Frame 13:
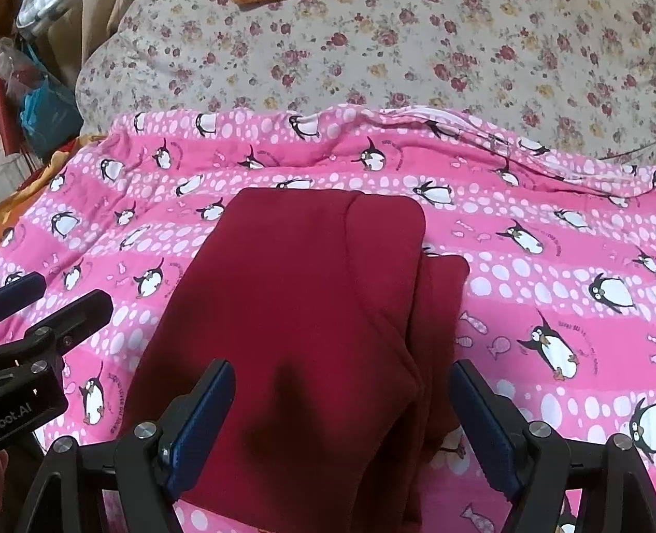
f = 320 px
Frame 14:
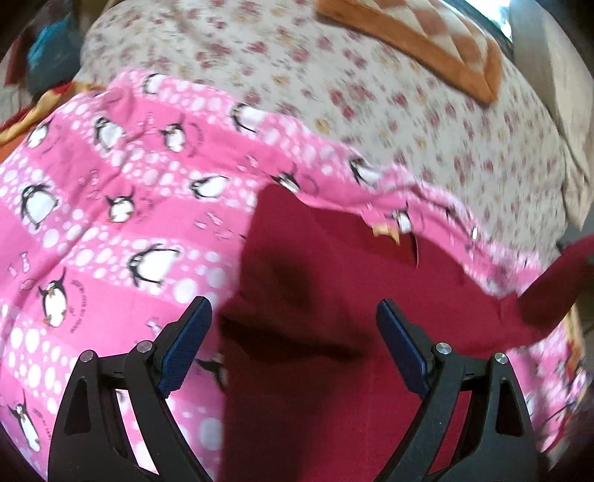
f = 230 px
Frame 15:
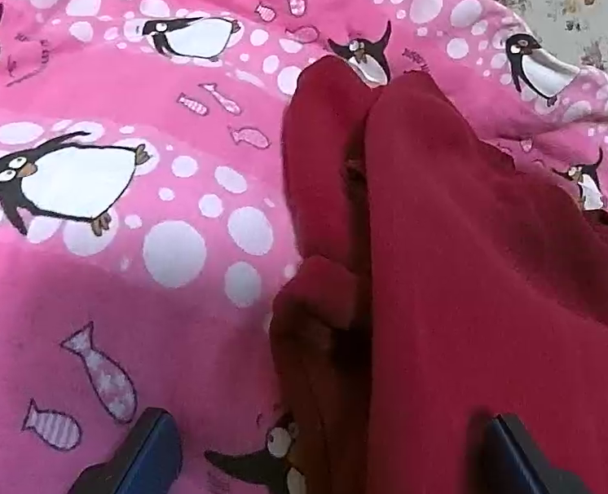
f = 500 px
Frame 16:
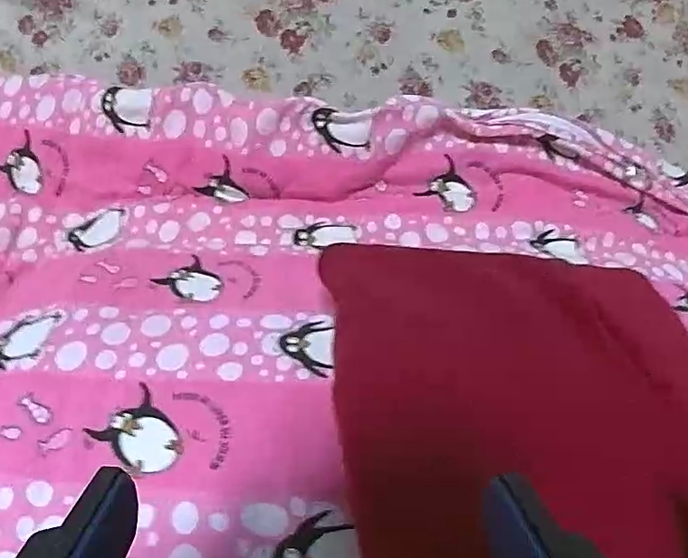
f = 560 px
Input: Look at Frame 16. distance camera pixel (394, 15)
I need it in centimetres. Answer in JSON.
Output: {"result_cm": 45.8}
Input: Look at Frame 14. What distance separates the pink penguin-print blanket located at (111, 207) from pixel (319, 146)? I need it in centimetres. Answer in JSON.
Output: {"result_cm": 27.9}
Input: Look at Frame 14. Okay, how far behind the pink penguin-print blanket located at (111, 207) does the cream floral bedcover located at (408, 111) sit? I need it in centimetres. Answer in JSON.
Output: {"result_cm": 9.4}
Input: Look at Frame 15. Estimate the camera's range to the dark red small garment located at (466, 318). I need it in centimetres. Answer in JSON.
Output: {"result_cm": 12.5}
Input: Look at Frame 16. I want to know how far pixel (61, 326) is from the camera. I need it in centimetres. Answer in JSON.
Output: {"result_cm": 31.0}
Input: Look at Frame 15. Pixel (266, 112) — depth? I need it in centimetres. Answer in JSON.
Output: {"result_cm": 22.6}
